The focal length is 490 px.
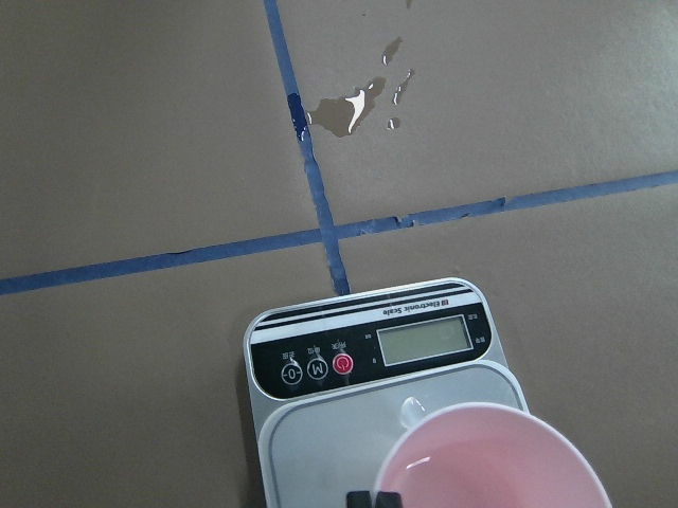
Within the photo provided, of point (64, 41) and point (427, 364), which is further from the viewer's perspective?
point (64, 41)

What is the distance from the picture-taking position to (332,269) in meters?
0.32

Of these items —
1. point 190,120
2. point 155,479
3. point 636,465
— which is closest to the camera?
point 155,479

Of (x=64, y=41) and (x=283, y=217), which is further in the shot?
(x=64, y=41)

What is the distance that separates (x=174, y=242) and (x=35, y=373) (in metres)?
0.11

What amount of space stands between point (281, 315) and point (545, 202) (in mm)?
209

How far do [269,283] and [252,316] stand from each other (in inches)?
0.95

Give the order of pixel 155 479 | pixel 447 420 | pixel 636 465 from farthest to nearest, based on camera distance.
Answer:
pixel 636 465
pixel 155 479
pixel 447 420

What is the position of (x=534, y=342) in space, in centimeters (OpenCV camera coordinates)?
(12.6, 5.5, 31.9)

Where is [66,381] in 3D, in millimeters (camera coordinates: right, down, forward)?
(-156, 71, 280)

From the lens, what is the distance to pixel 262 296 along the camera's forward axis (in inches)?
12.20

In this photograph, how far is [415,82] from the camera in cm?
38.4

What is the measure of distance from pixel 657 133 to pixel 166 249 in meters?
0.38

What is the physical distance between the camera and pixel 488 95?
15.21 inches

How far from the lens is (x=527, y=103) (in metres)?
0.39

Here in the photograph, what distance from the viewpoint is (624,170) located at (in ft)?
1.23

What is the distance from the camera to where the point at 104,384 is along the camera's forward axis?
282 mm

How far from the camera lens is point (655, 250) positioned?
0.35 metres

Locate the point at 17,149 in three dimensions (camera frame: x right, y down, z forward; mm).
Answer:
(-215, -72, 327)

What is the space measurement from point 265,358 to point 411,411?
8.7 cm

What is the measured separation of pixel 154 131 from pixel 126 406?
184mm

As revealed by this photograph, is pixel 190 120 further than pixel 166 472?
Yes

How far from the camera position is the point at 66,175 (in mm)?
325
